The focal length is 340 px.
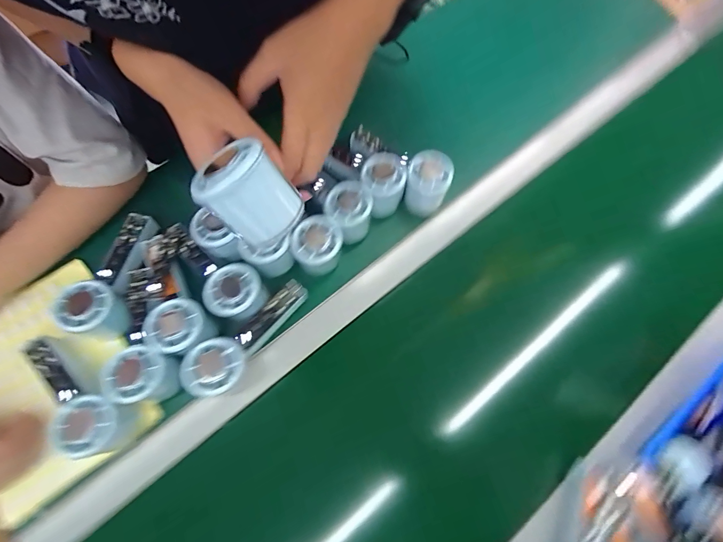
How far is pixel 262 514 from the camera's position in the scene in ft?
1.71

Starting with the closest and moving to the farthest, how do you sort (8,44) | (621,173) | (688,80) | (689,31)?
(8,44), (689,31), (688,80), (621,173)

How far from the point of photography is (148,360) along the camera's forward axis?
0.36 metres

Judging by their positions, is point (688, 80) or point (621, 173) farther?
point (621, 173)

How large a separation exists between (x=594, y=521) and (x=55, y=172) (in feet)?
2.31

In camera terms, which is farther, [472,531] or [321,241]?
[472,531]

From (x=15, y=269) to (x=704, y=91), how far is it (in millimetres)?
1979

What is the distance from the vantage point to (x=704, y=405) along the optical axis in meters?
0.40

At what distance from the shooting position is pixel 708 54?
1.24 m

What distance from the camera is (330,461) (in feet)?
2.05

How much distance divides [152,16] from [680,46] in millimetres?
838

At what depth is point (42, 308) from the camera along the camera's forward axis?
0.42 metres

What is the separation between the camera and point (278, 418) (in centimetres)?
60.6

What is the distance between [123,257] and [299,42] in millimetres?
318

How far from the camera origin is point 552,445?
62.3cm

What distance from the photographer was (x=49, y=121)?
1.142 ft

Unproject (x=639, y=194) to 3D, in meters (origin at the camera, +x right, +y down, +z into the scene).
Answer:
(1.233, -0.338, 1.522)

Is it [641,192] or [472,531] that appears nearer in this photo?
[472,531]

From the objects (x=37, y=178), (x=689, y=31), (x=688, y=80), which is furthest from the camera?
(x=688, y=80)

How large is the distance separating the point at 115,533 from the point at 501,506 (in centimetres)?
85.6

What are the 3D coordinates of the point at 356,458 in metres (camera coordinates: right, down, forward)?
(-0.009, 0.355, 0.648)

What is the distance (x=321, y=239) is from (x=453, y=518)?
1.913 feet

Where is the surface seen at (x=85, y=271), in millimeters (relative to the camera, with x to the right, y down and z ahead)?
(-349, 0, 434)
